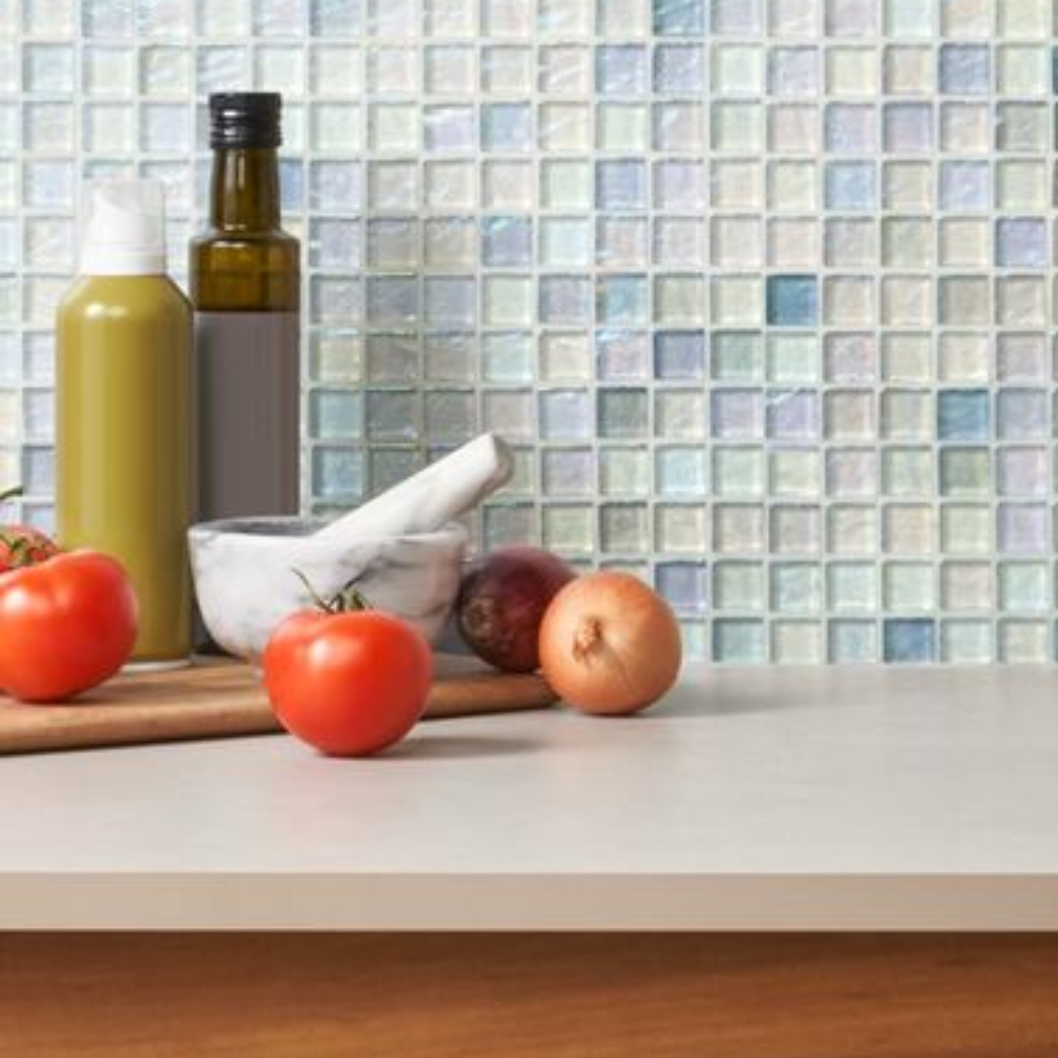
Operator: Figure out the length of the tall bottle with yellow liquid located at (130, 411). Measure in m. Reply in plain English.
Robot: Around 0.21 m long.
Operator: Figure out the length of the white marble mortar located at (326, 565). Measure in m. Reply in plain English.
Robot: Around 0.12 m long.
Operator: I'm curious how wide the bottle label located at (248, 413) is. Measure in m. Reply in plain English.
Robot: 0.05 m, roughly.
